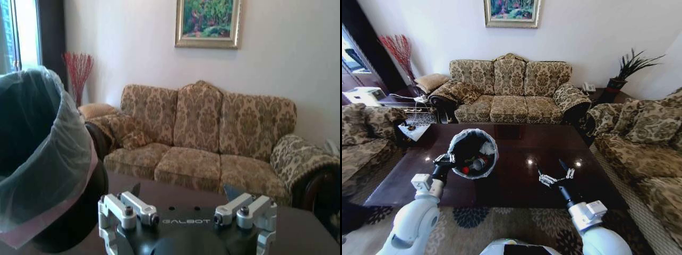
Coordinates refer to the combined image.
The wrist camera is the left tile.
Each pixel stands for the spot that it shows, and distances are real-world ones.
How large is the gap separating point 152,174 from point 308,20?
211.7 cm

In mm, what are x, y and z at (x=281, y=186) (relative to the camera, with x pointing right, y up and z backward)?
(847, -329, -1328)

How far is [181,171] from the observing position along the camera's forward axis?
1.472m

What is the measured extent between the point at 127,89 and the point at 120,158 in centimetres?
85.5

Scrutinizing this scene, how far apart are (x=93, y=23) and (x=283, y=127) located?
9.004ft

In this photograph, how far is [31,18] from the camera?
2.386 metres

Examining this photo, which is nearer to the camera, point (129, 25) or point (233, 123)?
point (233, 123)

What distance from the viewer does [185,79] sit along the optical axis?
2335 mm

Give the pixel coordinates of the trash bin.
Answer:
[43, 154]

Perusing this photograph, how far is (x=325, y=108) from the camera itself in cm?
195.6

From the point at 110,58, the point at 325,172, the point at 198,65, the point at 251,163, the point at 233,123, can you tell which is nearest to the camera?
the point at 325,172

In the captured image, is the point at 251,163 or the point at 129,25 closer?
the point at 251,163

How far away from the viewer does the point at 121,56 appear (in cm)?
253.2

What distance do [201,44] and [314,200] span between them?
66.29 inches

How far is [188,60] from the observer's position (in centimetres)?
229.7

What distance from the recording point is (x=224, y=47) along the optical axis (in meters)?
2.144

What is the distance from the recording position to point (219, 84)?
222.6 centimetres

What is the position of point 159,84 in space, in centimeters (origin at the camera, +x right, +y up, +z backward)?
(-16.8, 47.4, -241.5)
